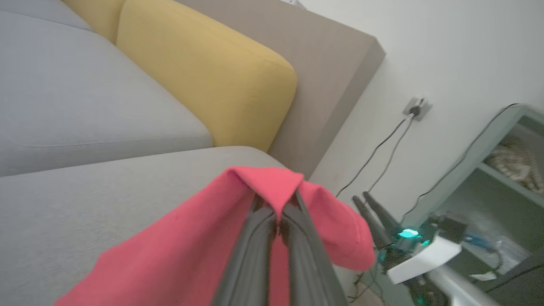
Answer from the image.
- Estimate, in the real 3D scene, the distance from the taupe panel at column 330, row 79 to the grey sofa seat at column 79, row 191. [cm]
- 87.8 cm.
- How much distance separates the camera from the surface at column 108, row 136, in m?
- 0.554 m.
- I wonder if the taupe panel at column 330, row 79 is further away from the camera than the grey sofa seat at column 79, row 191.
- Yep.
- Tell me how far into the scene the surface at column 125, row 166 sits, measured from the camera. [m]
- 0.447 m.
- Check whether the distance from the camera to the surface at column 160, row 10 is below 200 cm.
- Yep.
